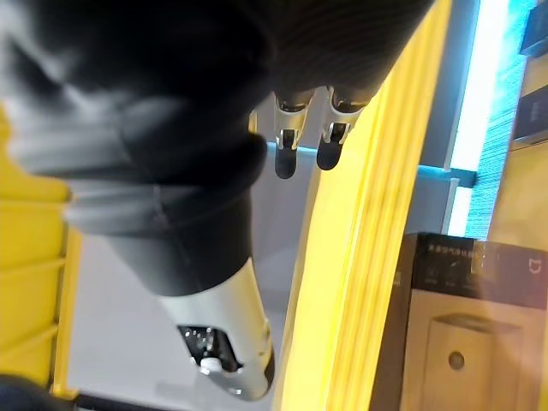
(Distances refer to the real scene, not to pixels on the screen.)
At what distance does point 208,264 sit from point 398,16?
8.2cm

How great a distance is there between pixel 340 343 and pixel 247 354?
0.731 ft

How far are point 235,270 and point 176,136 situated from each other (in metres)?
0.047

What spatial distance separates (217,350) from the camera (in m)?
0.100

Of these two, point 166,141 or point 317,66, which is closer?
point 166,141

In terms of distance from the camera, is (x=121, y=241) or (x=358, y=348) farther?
(x=358, y=348)

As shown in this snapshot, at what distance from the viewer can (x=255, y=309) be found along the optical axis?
99 mm

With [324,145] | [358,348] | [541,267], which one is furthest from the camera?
[541,267]

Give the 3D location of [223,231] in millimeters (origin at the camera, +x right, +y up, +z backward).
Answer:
(-12, -4, -70)

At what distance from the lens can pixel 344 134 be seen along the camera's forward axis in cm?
15.0

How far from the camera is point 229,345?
9.9 centimetres

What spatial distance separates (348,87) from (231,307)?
0.084 meters

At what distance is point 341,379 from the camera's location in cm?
29.4

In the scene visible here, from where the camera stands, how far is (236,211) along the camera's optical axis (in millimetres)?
68

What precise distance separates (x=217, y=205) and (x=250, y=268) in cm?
3.6

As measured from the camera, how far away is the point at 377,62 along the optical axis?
0.074 m

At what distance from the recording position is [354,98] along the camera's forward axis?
104mm

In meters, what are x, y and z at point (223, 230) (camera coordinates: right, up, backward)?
(-0.012, -0.004, -0.070)

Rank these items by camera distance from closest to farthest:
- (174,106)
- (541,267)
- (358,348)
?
(174,106) → (358,348) → (541,267)

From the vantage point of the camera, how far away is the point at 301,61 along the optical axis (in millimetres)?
69

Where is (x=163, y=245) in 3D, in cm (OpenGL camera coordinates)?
(-2.7, -0.8, -6.7)

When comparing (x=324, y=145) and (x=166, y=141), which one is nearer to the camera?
(x=166, y=141)

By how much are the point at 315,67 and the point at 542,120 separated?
0.721 m
